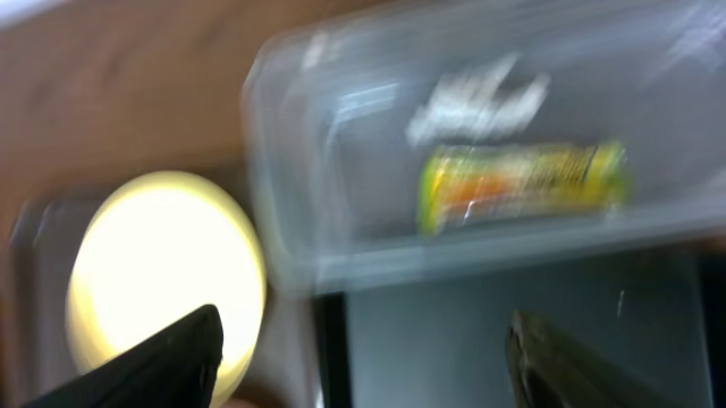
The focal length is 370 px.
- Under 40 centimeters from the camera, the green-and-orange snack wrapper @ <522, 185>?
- yes
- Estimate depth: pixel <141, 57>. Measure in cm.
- Roughly 34.4 centimeters.
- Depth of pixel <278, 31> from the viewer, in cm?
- 31.5 centimeters from the camera.
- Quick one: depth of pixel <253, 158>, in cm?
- The depth is 31.7 centimeters.
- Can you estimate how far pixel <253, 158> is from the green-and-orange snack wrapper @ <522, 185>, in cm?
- Best guess: 21.4 centimeters.
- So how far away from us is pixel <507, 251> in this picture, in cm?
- Approximately 27.1 centimeters.
